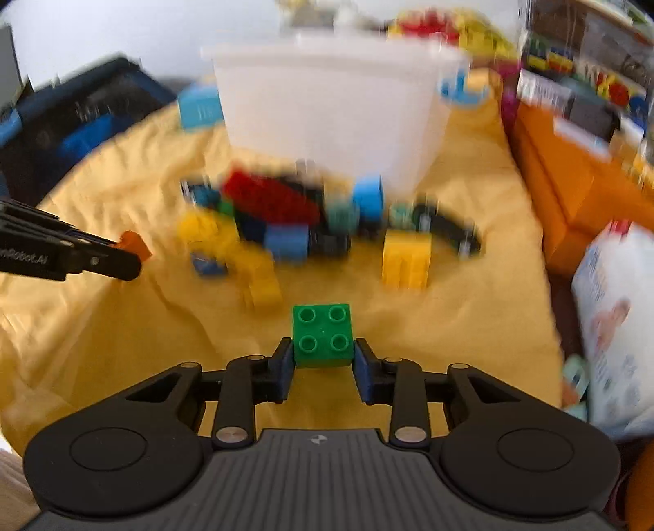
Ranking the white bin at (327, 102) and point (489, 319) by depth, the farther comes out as the white bin at (327, 102).
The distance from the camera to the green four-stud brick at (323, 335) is 12.8 centimetres.
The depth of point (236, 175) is 20.7 centimetres.
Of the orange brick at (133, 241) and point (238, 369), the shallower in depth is point (238, 369).
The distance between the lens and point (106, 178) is 31.6 centimetres.
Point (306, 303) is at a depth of 19.9 centimetres.
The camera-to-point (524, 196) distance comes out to 27.0 centimetres.
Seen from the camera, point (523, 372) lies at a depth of 15.3 centimetres.
